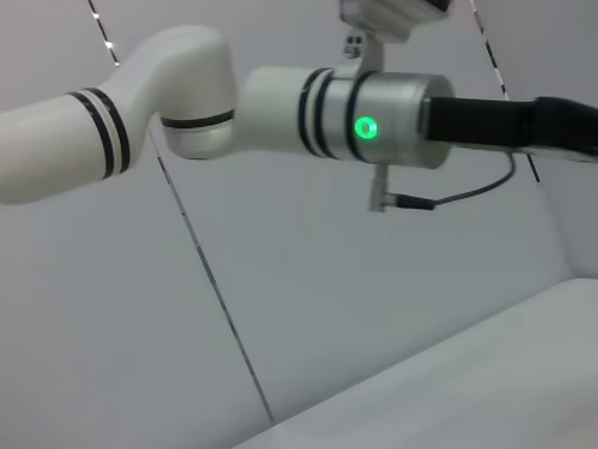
For this image, determine the depth of point (556, 276). (in centimetres) Answer in JSON.
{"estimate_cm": 102.6}
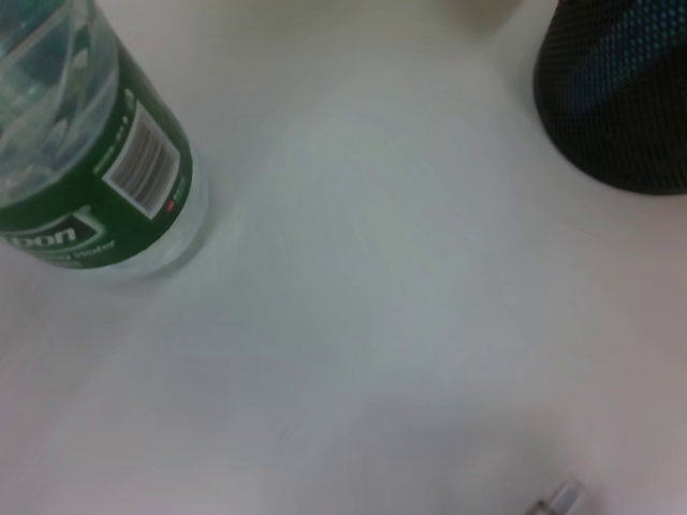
For this image, determine the depth of point (420, 230). (in centimetres) Answer in JSON.
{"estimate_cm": 21.5}
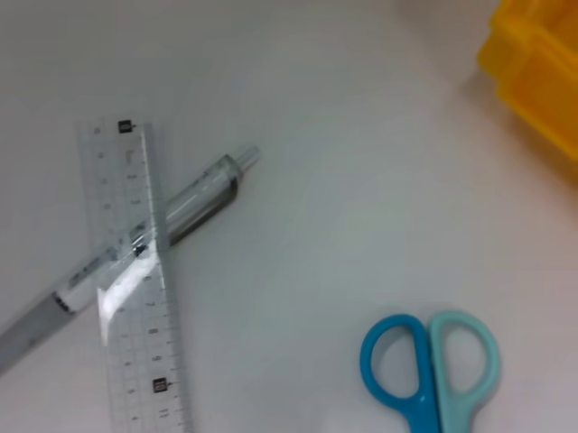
For this image, determine the depth of the ruler at (135, 280). (in centimetres) Answer in JSON.
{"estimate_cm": 21.2}
